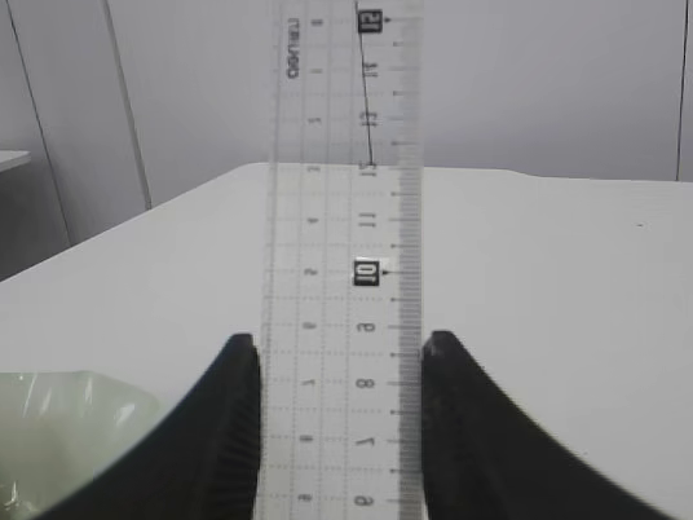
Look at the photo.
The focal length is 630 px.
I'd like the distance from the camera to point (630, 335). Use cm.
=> Estimated at 43.2 centimeters.
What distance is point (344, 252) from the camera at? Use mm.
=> Roughly 119 millimeters.
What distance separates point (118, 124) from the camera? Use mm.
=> About 1212 millimeters from the camera.
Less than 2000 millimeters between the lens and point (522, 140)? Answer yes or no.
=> Yes
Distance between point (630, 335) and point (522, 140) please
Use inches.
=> That's roughly 19.2 inches.
